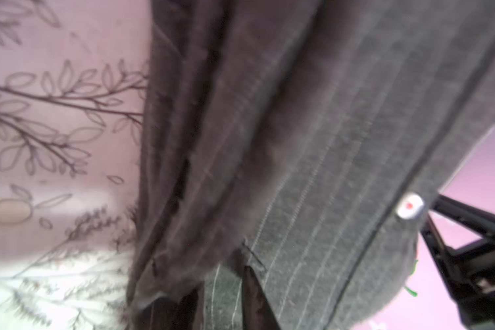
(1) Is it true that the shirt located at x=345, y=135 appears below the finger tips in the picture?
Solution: No
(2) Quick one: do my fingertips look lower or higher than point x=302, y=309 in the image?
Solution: Higher
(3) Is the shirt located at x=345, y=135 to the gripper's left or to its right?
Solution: Right
